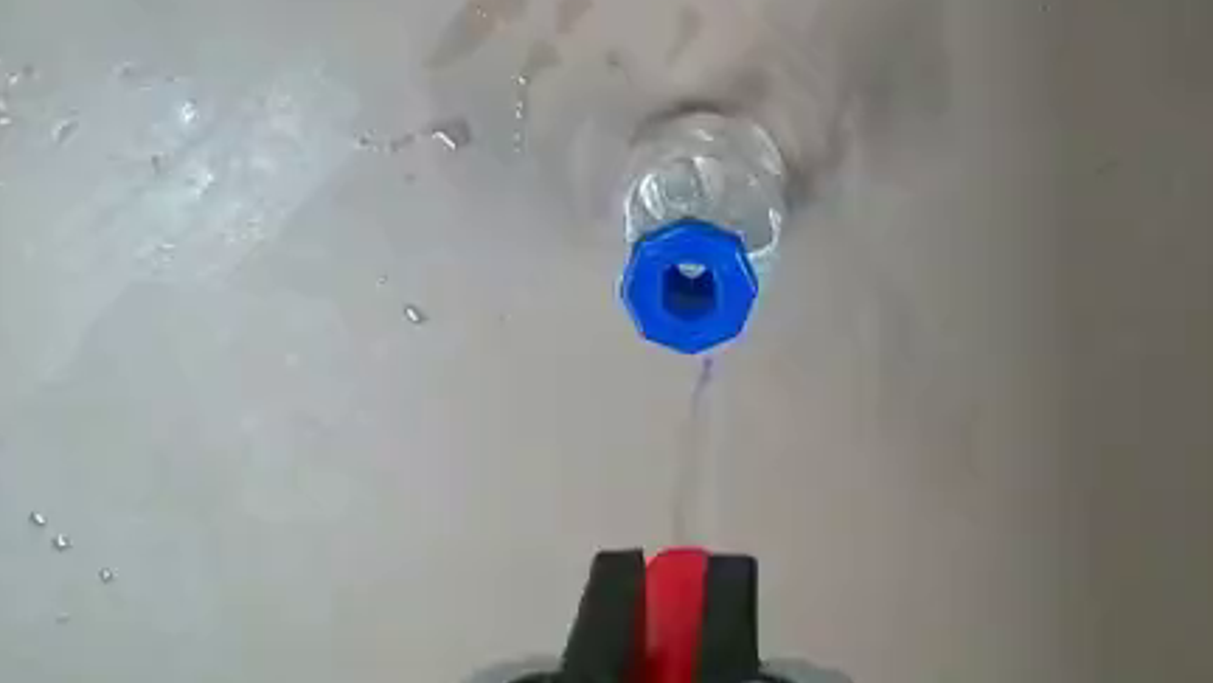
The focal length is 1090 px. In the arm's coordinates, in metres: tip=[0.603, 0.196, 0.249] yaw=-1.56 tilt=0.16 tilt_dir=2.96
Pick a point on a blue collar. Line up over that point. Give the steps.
Blue collar: pixel (686, 282)
Spot straight below the gripper: (724, 291)
Error right in the picture ≈ -0.011 m
Error up in the picture ≈ 0.000 m
Picture right, in the arm's axes = (cos(yaw), sin(yaw)) = (cos(-1.56), sin(-1.56)) = (0.011, -1.000)
Picture up, in the arm's axes = (-sin(yaw), cos(yaw)) = (1.000, 0.011)
Move = error right × picture right + error up × picture up = -0.011 × (0.011, -1.000) + 0.000 × (1.000, 0.011) = (0.000, 0.011) m
Target = tip + move = (0.603, 0.196) + (0.000, 0.011) = (0.603, 0.207) m
Length of the move = √(0.000² + 0.011²) = 0.011 m
Lined up already (within 0.02 m)? 0.011 < 0.02, so yes
